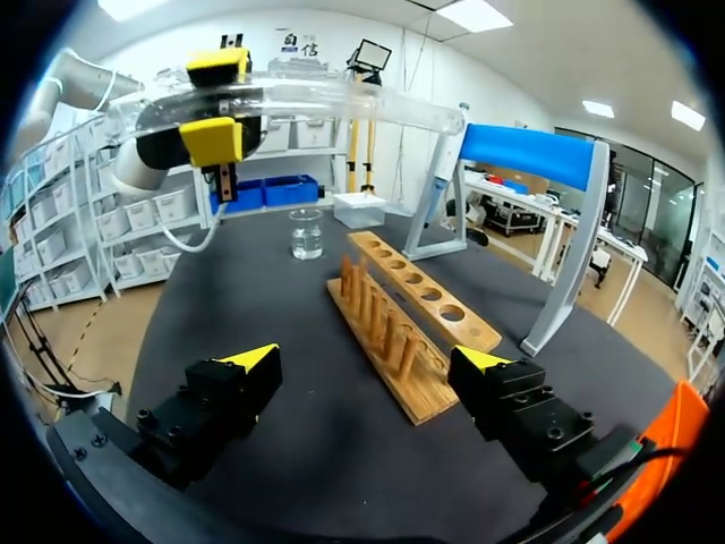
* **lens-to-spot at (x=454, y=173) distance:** 0.4 metres
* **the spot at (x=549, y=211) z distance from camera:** 1.3 metres
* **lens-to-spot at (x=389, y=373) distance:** 0.2 metres
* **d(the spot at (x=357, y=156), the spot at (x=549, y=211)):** 1.9 metres
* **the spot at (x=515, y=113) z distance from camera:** 3.0 metres
